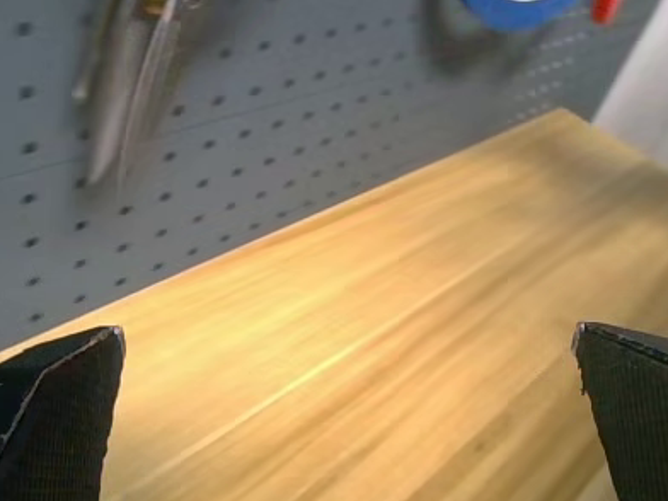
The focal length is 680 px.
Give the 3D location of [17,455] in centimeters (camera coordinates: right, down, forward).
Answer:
(-3.3, 2.1, 6.5)

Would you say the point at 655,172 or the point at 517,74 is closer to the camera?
the point at 517,74

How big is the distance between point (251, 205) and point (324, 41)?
3.98 inches

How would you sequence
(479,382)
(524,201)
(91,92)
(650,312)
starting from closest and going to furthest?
1. (91,92)
2. (479,382)
3. (650,312)
4. (524,201)

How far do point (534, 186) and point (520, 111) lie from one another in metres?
0.095

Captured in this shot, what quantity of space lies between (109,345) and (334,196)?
1.211 ft

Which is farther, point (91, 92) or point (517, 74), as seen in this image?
point (517, 74)

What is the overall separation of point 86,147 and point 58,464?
22.2 centimetres

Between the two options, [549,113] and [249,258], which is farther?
[549,113]

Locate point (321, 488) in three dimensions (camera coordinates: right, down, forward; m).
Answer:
(-0.006, 0.109, 0.298)

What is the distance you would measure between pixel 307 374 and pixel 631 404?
0.875ft

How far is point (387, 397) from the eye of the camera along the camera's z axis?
35.0 cm

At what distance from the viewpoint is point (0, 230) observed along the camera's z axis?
0.865ft

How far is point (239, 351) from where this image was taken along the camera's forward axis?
1.135 ft

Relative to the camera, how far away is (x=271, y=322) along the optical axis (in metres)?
0.368

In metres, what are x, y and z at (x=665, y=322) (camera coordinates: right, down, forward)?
(0.230, 0.051, 0.477)

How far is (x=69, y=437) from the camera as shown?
0.078 m

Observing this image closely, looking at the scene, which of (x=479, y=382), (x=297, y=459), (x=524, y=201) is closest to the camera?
(x=297, y=459)

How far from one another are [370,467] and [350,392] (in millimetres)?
44

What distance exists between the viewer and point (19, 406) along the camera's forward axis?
69 mm

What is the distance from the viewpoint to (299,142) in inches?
15.37

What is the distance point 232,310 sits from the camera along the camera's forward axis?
367 mm

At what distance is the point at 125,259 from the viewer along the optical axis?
1.095 ft
